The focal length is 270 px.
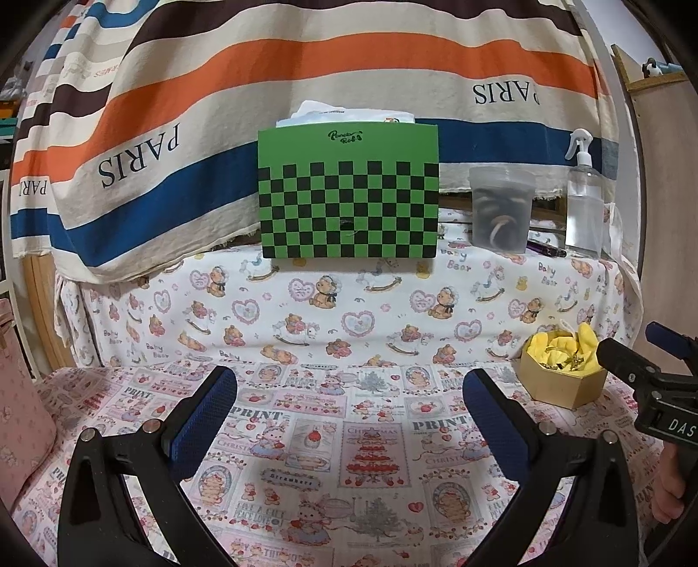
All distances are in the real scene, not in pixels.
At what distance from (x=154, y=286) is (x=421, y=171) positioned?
359mm

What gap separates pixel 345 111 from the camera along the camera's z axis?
0.251 meters

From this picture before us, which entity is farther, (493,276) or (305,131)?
(493,276)

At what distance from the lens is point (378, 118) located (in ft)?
0.795

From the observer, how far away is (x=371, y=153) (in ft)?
0.725

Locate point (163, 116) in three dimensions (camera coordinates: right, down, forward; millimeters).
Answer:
(-228, -216, 219)

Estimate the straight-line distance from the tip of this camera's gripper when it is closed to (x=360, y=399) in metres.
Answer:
0.151

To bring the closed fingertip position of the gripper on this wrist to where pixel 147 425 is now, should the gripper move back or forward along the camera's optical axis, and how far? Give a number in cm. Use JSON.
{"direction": "back", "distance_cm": 7.0}

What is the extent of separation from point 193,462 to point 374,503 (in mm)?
140

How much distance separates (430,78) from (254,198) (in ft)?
0.967

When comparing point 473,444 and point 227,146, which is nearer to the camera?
point 473,444

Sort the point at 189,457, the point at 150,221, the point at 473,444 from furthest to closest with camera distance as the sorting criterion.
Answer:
the point at 150,221 → the point at 473,444 → the point at 189,457

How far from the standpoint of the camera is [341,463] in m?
0.180

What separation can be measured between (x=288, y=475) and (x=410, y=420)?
0.123m

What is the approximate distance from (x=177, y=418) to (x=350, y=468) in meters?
0.156

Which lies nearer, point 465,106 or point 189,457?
point 189,457

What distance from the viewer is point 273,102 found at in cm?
27.1

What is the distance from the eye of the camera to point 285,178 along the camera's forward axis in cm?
23.4

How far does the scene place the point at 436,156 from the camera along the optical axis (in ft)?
0.715

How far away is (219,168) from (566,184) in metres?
0.509

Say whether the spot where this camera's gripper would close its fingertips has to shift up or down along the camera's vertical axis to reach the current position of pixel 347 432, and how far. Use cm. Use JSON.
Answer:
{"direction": "down", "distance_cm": 9.1}

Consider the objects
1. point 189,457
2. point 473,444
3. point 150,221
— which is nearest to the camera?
point 189,457

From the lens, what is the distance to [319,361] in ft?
1.062

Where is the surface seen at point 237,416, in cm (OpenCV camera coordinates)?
(-10.5, 12.1, 22.2)

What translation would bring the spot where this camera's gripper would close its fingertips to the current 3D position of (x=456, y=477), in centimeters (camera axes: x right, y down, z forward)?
(8.4, 10.8, 2.6)

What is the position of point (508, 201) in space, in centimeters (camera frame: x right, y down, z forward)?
(19.3, -10.8, 26.7)

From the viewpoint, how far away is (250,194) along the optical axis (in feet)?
0.991
